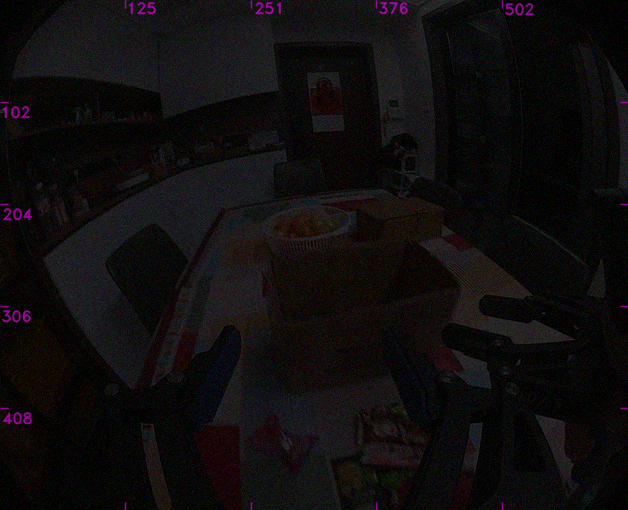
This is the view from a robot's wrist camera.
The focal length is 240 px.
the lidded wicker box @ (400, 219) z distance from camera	61.0cm.
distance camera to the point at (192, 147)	188.9cm.
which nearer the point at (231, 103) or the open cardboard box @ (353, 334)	The open cardboard box @ (353, 334).
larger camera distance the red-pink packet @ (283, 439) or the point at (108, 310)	The point at (108, 310).
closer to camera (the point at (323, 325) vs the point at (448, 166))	The point at (323, 325).
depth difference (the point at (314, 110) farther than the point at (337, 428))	180.2cm.
